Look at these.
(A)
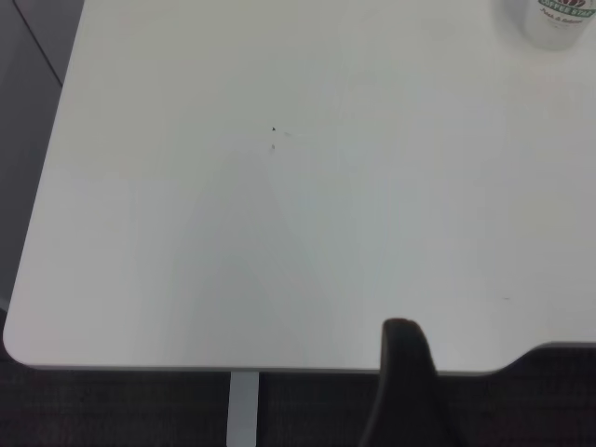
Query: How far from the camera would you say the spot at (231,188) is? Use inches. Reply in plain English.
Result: The z-distance from the camera to the spot at (231,188) is 21.3 in.
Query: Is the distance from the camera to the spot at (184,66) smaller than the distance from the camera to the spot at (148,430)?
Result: Yes
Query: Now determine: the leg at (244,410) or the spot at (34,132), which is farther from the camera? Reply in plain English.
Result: Checking the leg at (244,410) against the spot at (34,132), the farther from the camera turns out to be the leg at (244,410).
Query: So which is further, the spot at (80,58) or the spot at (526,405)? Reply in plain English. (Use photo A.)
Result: Measured from the camera, the farther of the spot at (80,58) and the spot at (526,405) is the spot at (526,405).
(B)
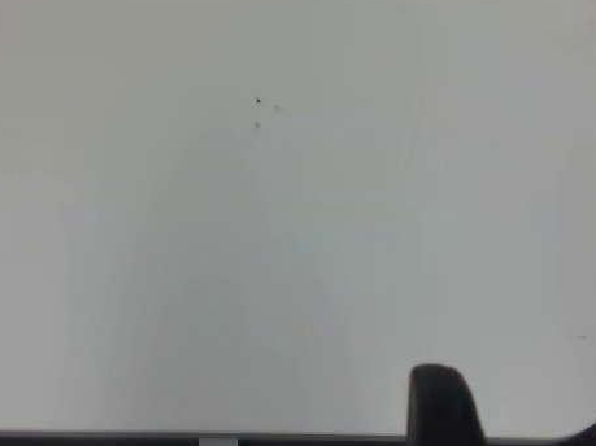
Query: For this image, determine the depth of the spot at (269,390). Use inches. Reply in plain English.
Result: The spot at (269,390) lies at roughly 18.7 in from the camera.
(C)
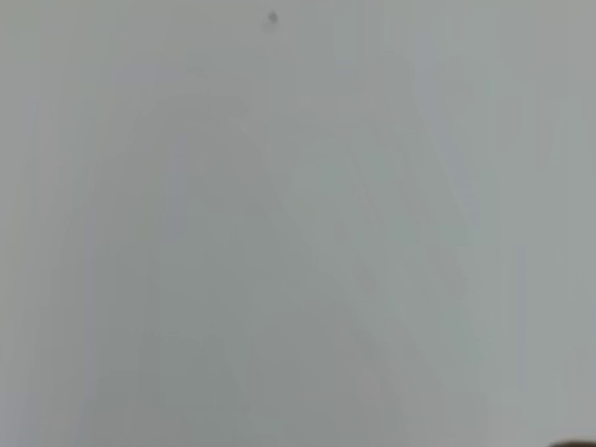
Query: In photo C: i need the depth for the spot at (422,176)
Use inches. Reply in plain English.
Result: The camera sees the spot at (422,176) at a depth of 20.8 in.
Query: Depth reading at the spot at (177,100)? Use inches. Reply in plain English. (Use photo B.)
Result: Looking through the camera, the spot at (177,100) is about 22.6 in away.
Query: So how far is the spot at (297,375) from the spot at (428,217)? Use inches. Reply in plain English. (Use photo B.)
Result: Straight-line distance, the spot at (297,375) to the spot at (428,217): 5.5 in.
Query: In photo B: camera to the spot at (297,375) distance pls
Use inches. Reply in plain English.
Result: The depth at the spot at (297,375) is 18.9 in.
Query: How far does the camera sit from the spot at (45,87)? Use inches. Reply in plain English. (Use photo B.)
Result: The distance between the camera and the spot at (45,87) comes out to 22.9 in.
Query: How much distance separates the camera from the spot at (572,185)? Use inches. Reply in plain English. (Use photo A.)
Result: From where the picture was taken, the spot at (572,185) is about 21.2 in away.
